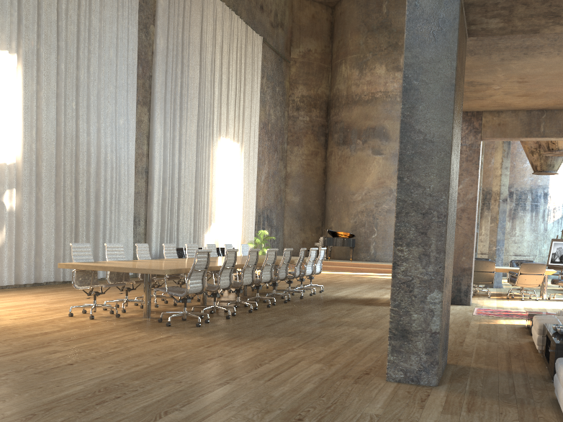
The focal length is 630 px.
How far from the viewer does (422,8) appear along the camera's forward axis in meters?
5.52

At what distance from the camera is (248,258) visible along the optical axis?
32.8 feet

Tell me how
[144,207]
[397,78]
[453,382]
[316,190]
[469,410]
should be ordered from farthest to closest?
[316,190]
[397,78]
[144,207]
[453,382]
[469,410]

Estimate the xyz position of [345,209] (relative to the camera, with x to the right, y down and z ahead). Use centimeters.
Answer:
(275, -3, 2750)

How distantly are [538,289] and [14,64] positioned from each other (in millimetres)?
14704

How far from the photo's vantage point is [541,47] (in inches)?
339

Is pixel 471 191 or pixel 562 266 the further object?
pixel 562 266

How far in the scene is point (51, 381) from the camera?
496 centimetres

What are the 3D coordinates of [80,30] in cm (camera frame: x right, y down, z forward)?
(-434, -386, 1429)

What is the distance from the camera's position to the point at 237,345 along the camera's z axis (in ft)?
22.8

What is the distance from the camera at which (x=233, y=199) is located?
73.4ft

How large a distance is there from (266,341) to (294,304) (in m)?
4.31

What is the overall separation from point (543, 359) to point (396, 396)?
2.74 meters

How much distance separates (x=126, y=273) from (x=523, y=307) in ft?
25.8

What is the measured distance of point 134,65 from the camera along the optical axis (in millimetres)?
16419

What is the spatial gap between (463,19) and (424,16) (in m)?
0.50

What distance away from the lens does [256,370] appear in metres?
5.66

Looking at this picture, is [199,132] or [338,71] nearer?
[199,132]

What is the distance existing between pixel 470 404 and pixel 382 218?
72.9 feet

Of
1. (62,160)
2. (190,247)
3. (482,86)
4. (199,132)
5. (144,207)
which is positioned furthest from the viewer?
(199,132)

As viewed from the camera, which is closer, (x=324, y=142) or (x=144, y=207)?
(x=144, y=207)

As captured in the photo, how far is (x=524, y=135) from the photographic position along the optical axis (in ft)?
40.8

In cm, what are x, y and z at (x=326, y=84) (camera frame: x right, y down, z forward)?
(203, -564, 2943)
